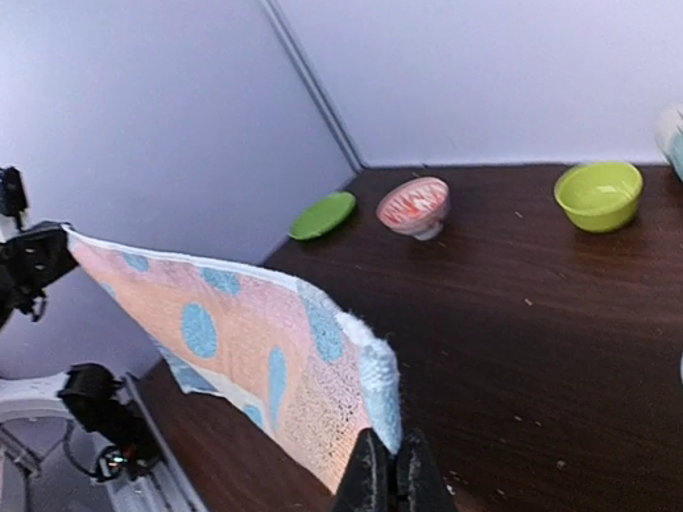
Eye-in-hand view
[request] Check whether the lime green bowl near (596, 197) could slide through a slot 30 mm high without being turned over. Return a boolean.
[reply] false
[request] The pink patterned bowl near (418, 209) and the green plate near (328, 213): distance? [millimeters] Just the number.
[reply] 247
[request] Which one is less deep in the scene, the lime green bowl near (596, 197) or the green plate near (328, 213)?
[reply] lime green bowl
